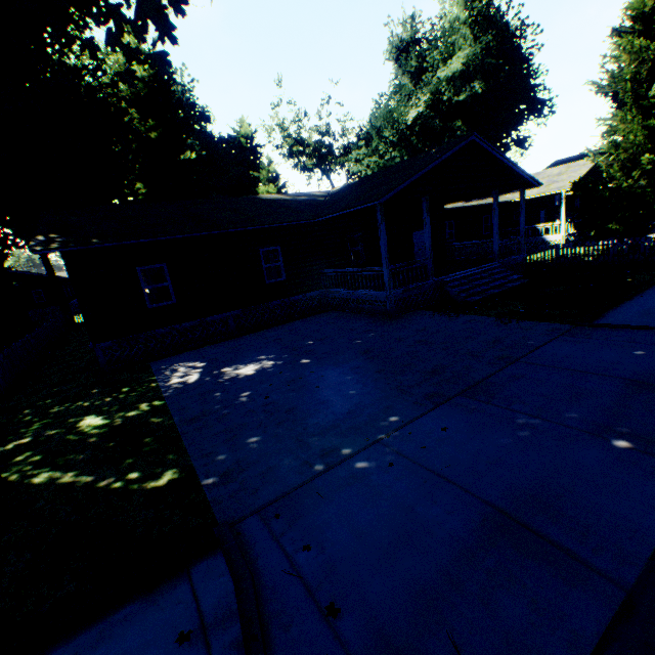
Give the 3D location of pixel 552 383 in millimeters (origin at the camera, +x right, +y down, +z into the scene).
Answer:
(4274, 1061, 6230)

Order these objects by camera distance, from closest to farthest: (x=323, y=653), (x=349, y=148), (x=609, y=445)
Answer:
1. (x=323, y=653)
2. (x=609, y=445)
3. (x=349, y=148)

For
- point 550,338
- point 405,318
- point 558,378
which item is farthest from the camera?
point 405,318

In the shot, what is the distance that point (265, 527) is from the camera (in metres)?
4.03

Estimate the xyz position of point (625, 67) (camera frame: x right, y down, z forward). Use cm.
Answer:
(1445, -1262, 1587)

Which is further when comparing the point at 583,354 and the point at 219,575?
the point at 583,354

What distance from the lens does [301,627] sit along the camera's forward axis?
2.87 m

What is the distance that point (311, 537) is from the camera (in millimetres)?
3750

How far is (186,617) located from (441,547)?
256cm

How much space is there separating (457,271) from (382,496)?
45.9ft

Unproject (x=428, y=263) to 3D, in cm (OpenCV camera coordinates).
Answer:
(428, -271, 1390)

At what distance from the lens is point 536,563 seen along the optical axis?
309 centimetres

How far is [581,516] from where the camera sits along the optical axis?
11.4 ft

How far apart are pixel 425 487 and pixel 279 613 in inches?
84.4

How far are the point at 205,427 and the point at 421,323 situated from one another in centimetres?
800

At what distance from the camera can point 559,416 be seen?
5184mm

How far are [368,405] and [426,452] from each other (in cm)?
186

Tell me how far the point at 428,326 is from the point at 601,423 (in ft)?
21.6

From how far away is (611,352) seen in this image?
7059 millimetres

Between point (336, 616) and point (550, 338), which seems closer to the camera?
point (336, 616)

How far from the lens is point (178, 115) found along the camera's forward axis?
30406 millimetres

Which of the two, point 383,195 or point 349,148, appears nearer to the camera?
point 383,195

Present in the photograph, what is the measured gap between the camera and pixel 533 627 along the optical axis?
2.63 m
